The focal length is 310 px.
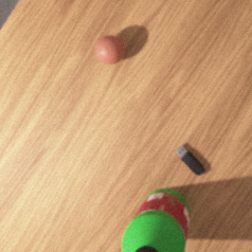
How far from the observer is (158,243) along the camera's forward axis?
0.32 m

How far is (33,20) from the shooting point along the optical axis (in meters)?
0.46

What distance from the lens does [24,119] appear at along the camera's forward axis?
18.76 inches

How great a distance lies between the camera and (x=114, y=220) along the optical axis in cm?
45.2

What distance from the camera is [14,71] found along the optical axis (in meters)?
0.47
